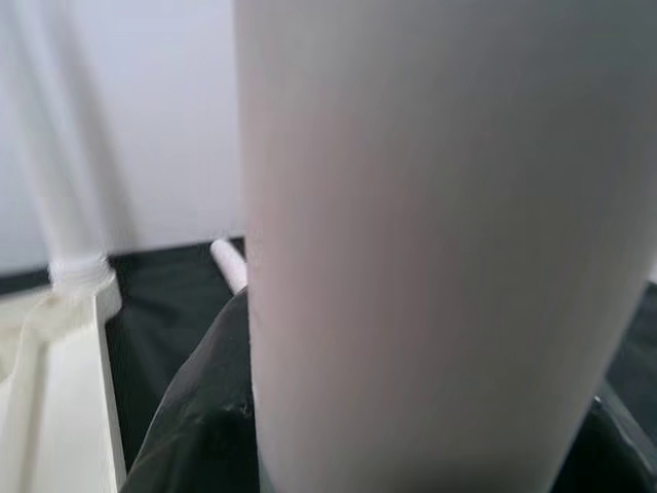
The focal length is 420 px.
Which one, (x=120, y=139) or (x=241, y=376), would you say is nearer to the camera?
(x=241, y=376)

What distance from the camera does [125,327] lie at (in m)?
0.375

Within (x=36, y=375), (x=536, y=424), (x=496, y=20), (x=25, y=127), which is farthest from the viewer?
(x=25, y=127)

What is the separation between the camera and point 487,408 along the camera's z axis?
0.058m

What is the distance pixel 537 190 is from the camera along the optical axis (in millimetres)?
46

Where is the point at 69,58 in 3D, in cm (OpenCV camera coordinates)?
(-28.1, -19.9, 45.3)

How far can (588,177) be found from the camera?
0.046 m

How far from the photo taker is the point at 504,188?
0.150 ft

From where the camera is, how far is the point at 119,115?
491mm

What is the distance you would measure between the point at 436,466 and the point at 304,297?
3.3 cm

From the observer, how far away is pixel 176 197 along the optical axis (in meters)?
0.537

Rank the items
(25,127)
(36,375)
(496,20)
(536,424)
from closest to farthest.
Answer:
(496,20) < (536,424) < (36,375) < (25,127)

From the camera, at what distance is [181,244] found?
0.556 meters

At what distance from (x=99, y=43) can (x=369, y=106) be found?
531mm

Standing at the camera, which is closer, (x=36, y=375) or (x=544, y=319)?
(x=544, y=319)

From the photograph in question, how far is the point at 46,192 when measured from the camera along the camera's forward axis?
0.411m

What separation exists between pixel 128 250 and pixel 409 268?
0.565 metres

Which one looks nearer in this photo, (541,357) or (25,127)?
(541,357)

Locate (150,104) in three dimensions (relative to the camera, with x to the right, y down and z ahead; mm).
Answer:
(-211, -162, 493)

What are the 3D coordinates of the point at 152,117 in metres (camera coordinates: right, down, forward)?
(-0.211, -0.148, 0.499)

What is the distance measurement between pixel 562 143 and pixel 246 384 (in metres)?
0.054
